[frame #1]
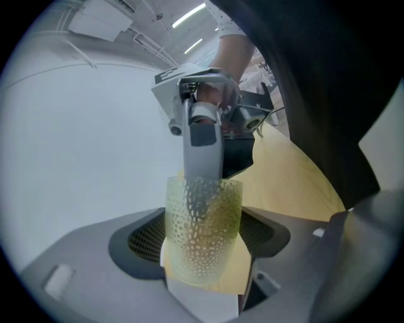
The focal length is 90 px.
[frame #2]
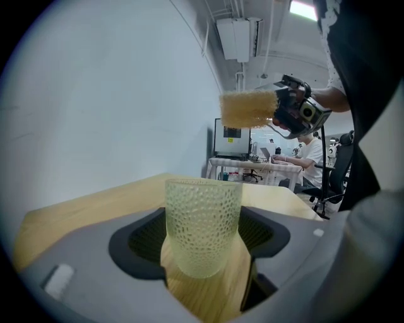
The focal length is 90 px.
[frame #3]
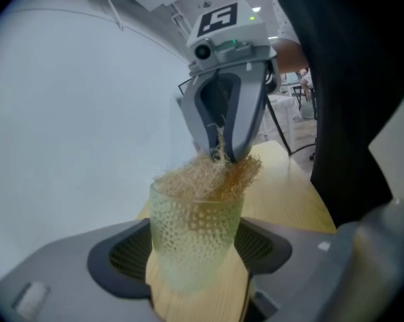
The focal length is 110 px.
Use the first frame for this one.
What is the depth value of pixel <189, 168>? 76 millimetres.
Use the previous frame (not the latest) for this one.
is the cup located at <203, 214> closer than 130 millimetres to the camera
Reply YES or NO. YES.
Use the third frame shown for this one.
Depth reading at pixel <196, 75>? 114 millimetres.
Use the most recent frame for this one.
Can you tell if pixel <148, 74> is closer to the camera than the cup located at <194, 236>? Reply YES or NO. NO.
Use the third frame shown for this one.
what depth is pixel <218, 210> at 58 millimetres.
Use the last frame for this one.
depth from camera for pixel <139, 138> 512 millimetres.
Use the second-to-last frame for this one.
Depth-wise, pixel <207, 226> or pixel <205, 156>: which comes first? Pixel <207, 226>.
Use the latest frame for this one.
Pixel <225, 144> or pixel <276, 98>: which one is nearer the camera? Pixel <225, 144>.
